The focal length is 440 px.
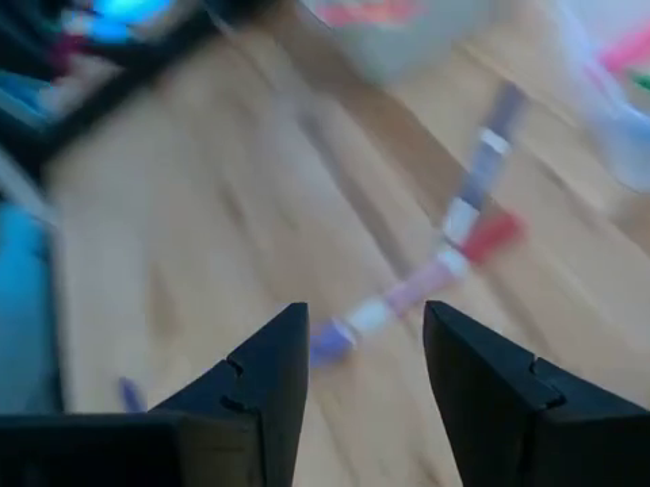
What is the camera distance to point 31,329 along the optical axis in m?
0.469

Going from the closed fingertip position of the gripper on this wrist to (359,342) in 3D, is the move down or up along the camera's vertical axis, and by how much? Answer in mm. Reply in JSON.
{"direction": "down", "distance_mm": 51}

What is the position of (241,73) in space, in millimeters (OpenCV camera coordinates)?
(-95, -195, 502)

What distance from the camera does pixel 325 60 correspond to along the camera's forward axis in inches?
17.73

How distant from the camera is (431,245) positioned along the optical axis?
1.042 feet

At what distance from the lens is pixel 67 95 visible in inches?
25.72

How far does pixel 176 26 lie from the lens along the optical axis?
1.846 feet

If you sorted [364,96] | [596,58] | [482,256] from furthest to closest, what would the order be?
1. [364,96]
2. [596,58]
3. [482,256]

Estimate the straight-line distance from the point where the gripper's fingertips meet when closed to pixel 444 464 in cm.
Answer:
19.4

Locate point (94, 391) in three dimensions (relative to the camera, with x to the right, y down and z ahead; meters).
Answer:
(-0.209, 0.134, 0.395)

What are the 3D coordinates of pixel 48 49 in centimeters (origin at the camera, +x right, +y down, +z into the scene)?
(-16.9, -11.9, 26.7)

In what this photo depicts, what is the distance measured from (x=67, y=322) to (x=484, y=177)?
424 millimetres

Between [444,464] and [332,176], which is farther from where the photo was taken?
[332,176]

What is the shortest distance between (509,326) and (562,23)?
25.4 cm

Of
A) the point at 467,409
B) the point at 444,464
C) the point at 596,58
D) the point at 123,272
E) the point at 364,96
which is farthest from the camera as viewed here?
the point at 123,272

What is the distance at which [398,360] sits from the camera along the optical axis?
0.293 metres

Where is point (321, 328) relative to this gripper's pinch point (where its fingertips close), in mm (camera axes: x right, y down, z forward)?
(-14, 44, 216)

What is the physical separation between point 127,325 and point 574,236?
0.379 m

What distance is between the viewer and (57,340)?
0.445 metres

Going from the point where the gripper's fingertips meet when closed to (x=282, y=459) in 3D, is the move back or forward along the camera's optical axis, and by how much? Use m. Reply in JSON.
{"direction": "back", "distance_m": 0.035}

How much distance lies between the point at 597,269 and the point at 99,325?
425 millimetres

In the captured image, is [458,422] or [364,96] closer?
[458,422]

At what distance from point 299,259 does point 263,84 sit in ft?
0.735

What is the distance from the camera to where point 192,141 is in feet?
1.599

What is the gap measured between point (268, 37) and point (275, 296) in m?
0.322

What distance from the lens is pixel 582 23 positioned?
341mm

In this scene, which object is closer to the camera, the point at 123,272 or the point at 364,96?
the point at 364,96
